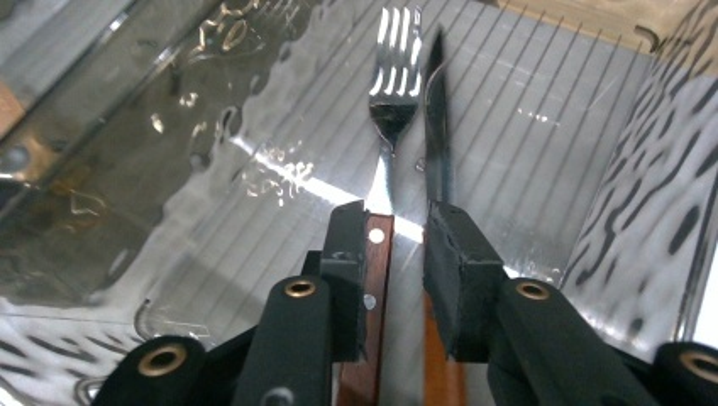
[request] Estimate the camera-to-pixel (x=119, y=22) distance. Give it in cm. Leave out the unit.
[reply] 12
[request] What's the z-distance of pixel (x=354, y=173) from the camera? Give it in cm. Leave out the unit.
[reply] 18
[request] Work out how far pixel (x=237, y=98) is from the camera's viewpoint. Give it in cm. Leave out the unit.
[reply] 15
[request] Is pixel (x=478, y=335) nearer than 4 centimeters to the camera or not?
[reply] no
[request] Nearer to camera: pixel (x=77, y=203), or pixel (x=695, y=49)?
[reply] pixel (x=77, y=203)
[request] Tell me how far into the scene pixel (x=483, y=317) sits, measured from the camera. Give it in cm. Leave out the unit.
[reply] 7
